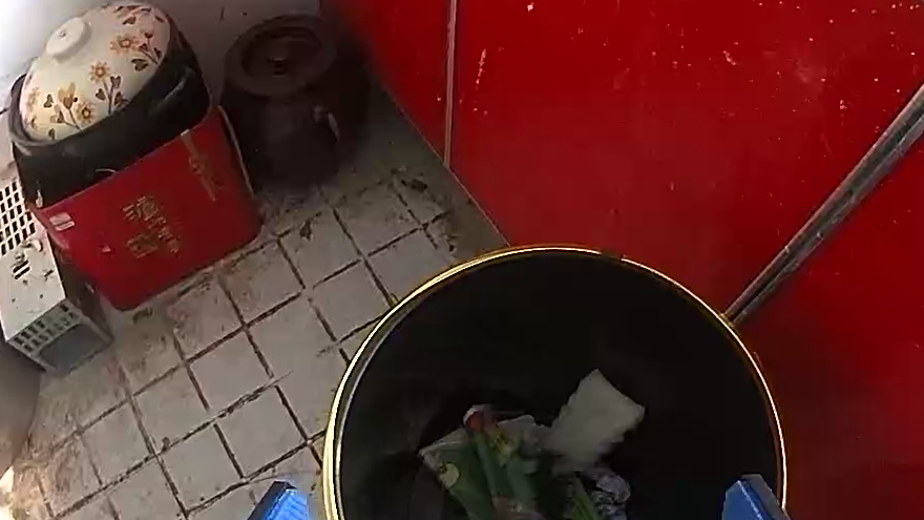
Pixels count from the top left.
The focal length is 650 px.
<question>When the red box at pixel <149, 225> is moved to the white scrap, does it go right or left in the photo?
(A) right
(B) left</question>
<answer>A</answer>
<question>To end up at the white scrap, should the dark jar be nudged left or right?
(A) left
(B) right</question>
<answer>B</answer>
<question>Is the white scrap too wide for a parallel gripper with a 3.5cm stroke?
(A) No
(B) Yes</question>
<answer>B</answer>
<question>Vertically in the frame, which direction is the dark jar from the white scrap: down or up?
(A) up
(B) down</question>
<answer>A</answer>
